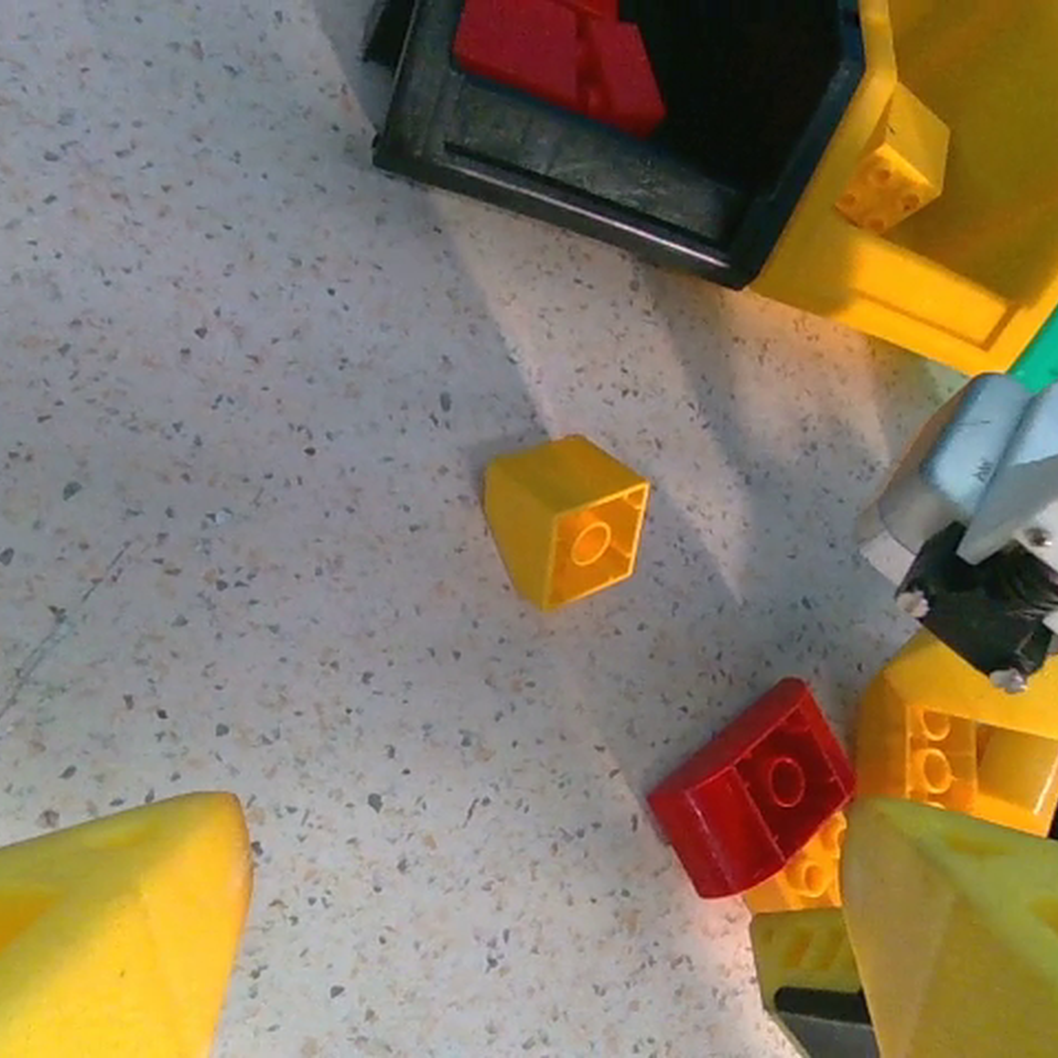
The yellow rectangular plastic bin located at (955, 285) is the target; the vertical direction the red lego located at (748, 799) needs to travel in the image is up.
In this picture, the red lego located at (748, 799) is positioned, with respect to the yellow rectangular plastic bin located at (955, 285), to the left.
